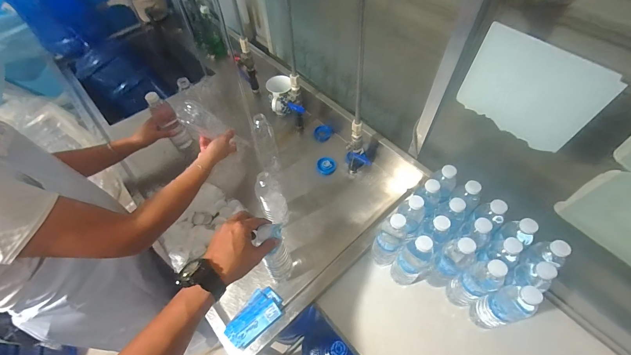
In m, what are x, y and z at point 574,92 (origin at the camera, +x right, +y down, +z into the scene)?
(0.410, -0.134, 0.461)

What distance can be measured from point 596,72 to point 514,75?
4.48 inches

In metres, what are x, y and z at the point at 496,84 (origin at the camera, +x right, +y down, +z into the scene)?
(0.344, -0.175, 0.553)

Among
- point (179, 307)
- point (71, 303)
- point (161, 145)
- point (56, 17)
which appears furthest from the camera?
point (56, 17)

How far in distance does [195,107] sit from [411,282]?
67.1 cm

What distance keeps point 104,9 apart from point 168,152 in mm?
895

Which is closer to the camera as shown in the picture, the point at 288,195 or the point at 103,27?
the point at 288,195

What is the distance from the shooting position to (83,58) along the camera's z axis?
1.18 m

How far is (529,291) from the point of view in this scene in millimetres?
532

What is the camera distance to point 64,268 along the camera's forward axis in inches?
23.42

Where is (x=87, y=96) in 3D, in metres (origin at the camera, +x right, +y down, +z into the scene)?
(-0.906, -0.320, 1.162)

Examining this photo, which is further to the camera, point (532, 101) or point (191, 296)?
point (532, 101)

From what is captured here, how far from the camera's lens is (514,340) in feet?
2.30

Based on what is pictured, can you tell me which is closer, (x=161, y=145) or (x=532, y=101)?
(x=532, y=101)

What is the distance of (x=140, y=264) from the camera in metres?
0.80

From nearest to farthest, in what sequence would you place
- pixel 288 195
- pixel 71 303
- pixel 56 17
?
pixel 71 303, pixel 288 195, pixel 56 17

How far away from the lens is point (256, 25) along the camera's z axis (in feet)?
4.23

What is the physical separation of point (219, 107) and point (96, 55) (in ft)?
2.27

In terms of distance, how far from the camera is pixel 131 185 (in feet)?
3.02

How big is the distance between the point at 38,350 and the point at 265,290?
3.910 feet

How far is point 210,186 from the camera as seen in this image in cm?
84.8

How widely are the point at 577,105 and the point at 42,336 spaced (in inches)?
44.36

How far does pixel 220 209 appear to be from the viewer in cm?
83.0
